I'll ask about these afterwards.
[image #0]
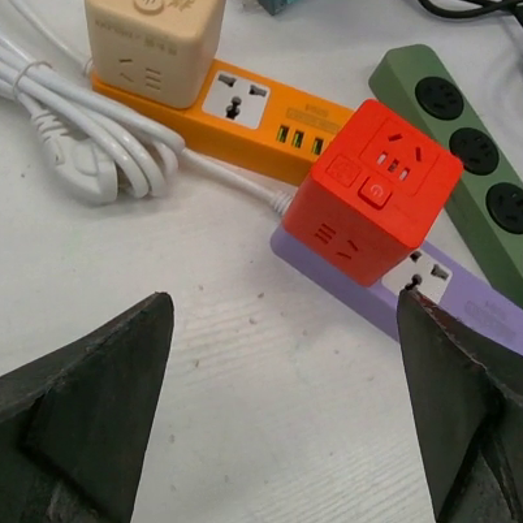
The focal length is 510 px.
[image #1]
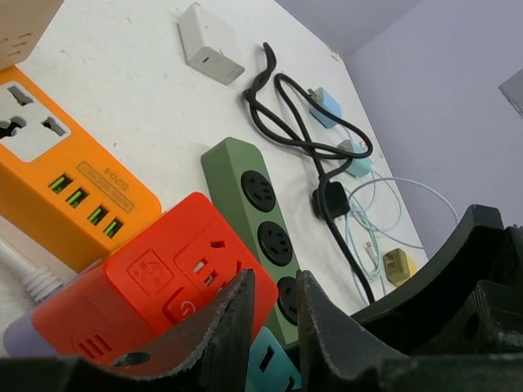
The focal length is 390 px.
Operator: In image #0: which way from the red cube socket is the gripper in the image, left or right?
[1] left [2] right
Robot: 1
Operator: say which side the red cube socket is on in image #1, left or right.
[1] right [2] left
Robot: 2
